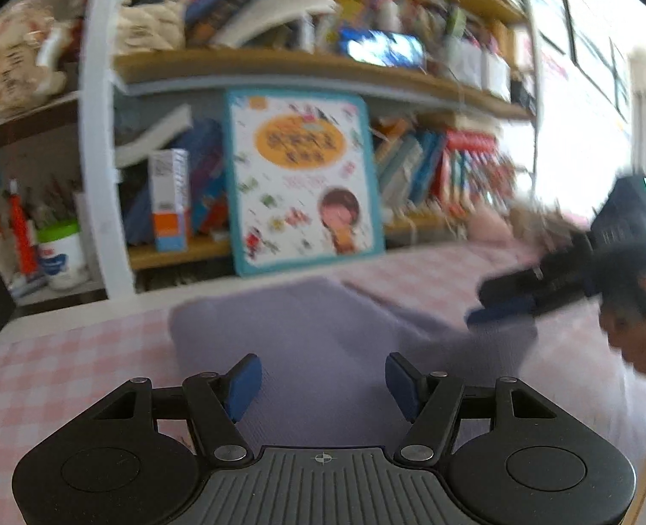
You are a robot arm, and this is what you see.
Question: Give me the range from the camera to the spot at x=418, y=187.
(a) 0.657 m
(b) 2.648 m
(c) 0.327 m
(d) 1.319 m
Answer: a

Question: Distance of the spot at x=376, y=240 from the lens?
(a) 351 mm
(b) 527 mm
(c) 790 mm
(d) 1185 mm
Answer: b

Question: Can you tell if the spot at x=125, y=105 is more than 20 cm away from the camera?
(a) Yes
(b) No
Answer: a

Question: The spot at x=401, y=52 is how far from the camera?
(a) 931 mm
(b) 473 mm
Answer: b

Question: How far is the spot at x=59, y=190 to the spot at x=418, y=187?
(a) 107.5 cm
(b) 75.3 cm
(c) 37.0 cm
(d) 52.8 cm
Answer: b

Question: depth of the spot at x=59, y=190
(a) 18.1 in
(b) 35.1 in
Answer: a

